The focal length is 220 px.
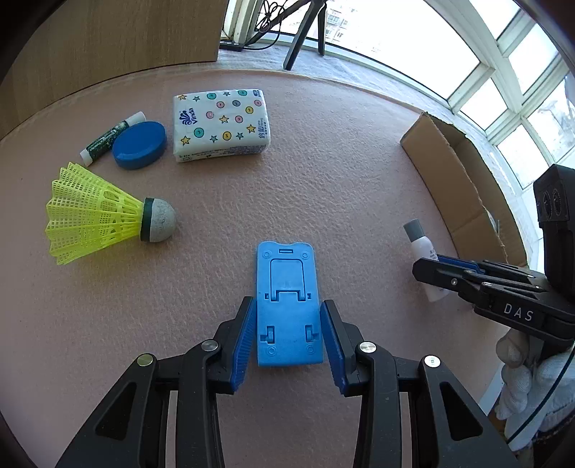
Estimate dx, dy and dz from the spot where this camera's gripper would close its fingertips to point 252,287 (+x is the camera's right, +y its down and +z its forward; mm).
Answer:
(-23, -9, 4)

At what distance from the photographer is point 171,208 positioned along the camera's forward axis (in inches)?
4.70

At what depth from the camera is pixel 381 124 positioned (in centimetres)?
27.4

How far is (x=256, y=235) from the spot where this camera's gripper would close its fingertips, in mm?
50

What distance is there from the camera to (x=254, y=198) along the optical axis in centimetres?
15.9

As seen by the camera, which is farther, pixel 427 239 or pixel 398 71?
pixel 398 71

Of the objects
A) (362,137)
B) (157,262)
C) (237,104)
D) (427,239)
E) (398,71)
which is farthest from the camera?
(398,71)

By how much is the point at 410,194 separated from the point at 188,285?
239 millimetres

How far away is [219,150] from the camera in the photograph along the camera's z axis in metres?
0.151

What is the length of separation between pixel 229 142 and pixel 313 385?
17.5cm

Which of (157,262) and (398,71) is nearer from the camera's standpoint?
(157,262)

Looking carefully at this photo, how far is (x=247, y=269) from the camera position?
137 mm

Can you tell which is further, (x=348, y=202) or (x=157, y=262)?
(x=348, y=202)

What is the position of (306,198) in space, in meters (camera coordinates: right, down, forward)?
(0.013, -0.037, 0.173)

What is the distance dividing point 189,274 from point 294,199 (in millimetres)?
95

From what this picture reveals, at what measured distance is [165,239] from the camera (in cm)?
12.1

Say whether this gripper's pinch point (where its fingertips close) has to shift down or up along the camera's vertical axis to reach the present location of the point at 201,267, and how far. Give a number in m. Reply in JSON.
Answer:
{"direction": "up", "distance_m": 0.022}

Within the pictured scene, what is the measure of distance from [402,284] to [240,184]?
0.509 ft

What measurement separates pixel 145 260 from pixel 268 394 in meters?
0.111

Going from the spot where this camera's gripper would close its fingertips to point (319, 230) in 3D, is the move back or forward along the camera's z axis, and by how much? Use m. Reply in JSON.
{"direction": "forward", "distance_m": 0.034}

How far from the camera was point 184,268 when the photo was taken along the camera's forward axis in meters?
0.125

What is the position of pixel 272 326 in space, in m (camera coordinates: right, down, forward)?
(-0.009, 0.044, 0.115)

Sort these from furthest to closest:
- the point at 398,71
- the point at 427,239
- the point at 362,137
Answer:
1. the point at 398,71
2. the point at 362,137
3. the point at 427,239

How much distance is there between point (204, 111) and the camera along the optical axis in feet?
0.437

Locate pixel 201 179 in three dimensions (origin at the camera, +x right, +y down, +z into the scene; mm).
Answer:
(-65, -49, 152)

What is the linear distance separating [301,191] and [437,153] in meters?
0.191

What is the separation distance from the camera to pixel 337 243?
0.542 ft
